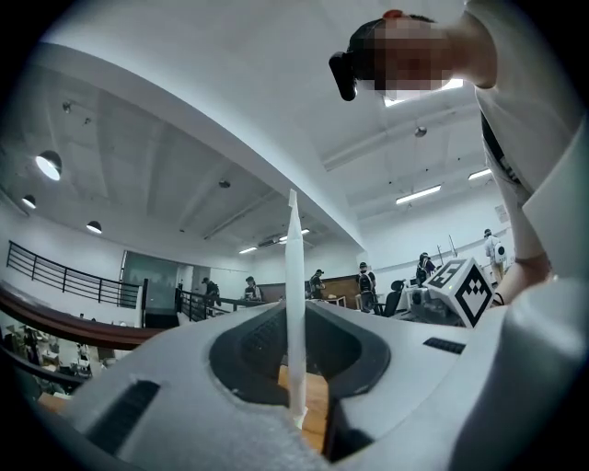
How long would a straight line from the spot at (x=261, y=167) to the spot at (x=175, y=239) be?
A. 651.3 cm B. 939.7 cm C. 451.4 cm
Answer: A.
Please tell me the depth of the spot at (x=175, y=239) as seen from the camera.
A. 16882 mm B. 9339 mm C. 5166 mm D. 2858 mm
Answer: C.
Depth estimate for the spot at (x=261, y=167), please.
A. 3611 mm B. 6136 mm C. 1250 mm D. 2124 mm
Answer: C.
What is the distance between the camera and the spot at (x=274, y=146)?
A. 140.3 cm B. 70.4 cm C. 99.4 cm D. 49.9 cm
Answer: A.
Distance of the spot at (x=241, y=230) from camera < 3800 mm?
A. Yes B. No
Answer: B.
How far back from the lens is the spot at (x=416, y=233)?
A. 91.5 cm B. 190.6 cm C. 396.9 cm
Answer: C.
